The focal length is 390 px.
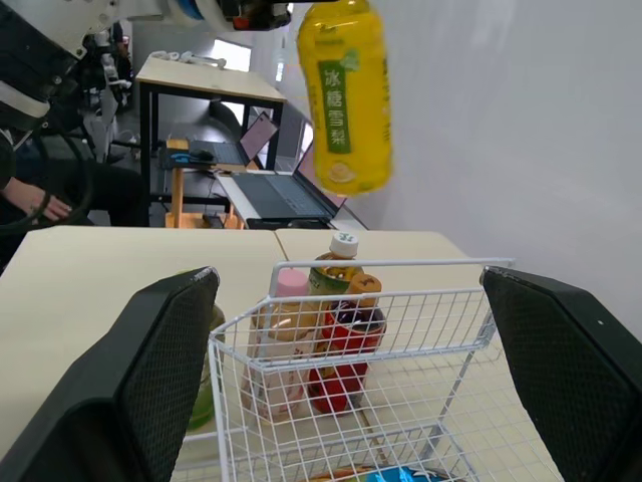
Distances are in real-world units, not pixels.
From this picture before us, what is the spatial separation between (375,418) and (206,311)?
363 mm

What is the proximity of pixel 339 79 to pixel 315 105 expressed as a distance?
0.075 feet

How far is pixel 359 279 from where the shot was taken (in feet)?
1.167

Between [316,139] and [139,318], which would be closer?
[139,318]

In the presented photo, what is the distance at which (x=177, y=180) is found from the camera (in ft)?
5.032

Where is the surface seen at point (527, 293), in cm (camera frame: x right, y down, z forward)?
(4.3, 1.1, 8.2)

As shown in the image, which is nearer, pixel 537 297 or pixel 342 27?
pixel 537 297

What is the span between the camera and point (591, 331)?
0.065m

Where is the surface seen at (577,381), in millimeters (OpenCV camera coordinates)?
(44, 24, 67)

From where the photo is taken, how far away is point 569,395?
6.9 centimetres

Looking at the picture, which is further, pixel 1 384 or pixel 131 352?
pixel 1 384

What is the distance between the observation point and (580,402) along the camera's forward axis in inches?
2.62

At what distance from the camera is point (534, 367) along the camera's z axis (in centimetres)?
8.0

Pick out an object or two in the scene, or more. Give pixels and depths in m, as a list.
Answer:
- laptop (282, 196): 1.149 m

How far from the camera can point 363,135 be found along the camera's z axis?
239 millimetres

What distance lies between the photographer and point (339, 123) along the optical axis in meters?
0.236

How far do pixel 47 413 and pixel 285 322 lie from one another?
282mm

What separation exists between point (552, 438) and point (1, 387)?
0.452m
